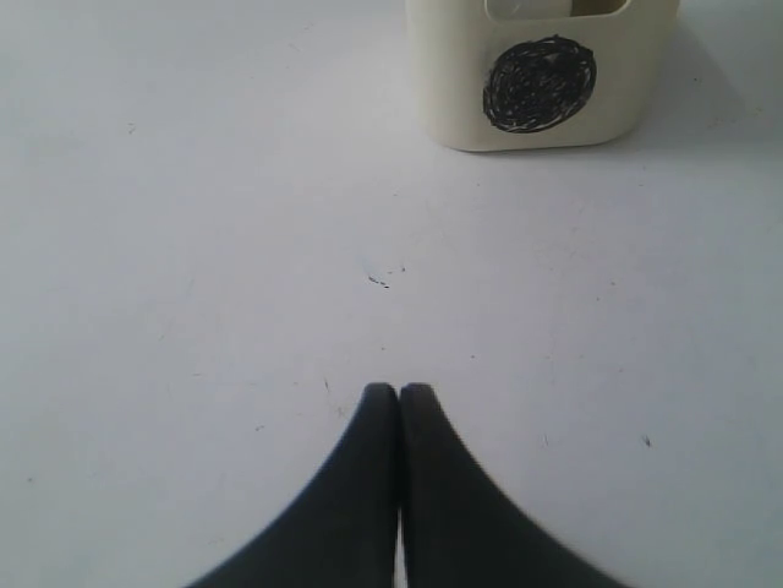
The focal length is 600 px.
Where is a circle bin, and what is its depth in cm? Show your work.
Location: (453, 74)
Endpoints: (416, 76), (655, 76)
Size in the image = 655 - 416 = 239 px
Actual size ≈ 14.3 cm
Distance = focal length · actual size / size in the image = 600 · 14.3 / 239 = 35.9 cm
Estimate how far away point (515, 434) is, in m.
0.25
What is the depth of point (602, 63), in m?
0.34
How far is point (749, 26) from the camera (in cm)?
52.8
